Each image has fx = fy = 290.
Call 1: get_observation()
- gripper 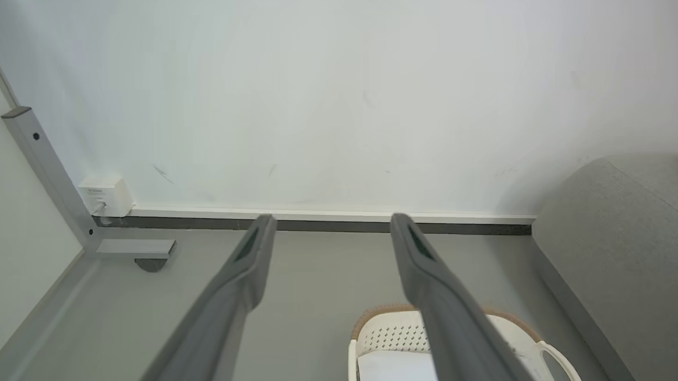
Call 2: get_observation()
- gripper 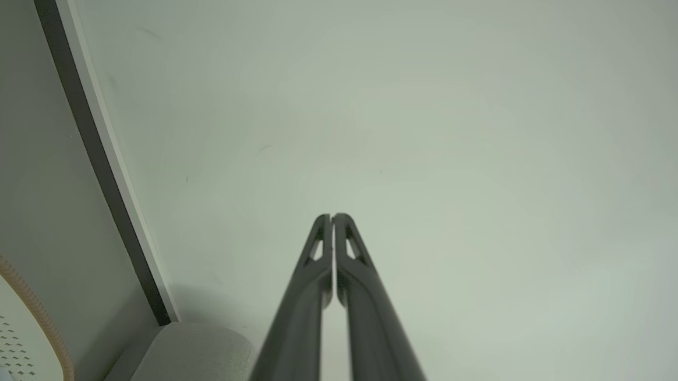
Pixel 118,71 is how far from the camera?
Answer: 19.7 inches.
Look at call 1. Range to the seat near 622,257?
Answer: 18.2 inches.
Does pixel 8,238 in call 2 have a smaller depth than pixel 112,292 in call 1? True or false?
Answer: True.
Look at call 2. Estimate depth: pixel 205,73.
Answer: 20.0 inches.
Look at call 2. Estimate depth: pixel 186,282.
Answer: 28.7 inches.
